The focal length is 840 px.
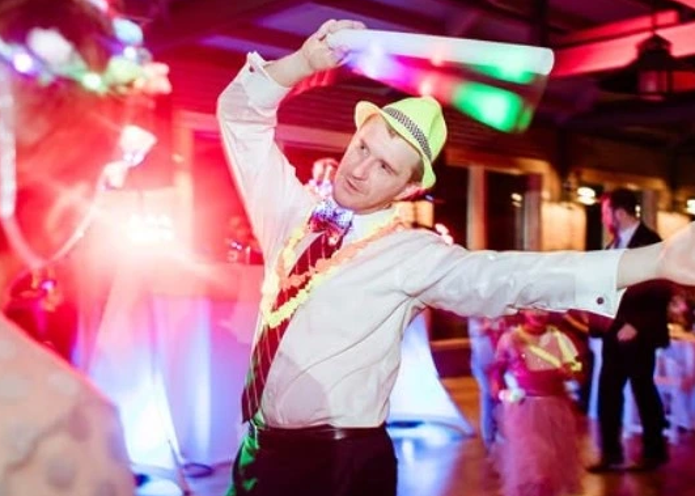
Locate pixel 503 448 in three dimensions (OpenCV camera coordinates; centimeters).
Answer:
(67, 87, 361)

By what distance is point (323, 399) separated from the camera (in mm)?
1651

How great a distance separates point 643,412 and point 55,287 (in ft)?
11.4

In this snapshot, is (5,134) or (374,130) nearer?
(5,134)

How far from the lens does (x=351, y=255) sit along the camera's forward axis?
1.71 meters

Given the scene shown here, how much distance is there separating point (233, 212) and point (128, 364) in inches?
124

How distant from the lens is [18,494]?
0.67 meters

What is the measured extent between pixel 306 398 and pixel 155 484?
2808 millimetres

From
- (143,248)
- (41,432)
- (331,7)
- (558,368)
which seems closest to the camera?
(41,432)

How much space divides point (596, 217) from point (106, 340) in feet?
25.3

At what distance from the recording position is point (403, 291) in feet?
5.48

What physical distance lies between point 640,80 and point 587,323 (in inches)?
74.7

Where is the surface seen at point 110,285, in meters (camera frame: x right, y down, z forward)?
(-1.37, 0.22, 4.92)

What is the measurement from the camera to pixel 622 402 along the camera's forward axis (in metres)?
4.75

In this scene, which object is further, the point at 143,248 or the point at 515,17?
the point at 515,17

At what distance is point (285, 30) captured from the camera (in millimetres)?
7284

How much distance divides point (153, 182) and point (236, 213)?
31.5 inches

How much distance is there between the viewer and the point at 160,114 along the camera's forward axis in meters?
6.47

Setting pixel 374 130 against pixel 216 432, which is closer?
pixel 374 130

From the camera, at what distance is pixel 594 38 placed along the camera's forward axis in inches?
269

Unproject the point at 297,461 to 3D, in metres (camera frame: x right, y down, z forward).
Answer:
(-0.10, 0.42, 1.66)

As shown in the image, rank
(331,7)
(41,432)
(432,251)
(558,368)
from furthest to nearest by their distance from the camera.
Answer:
(331,7) > (558,368) > (432,251) > (41,432)

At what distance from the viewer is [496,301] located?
1558 millimetres
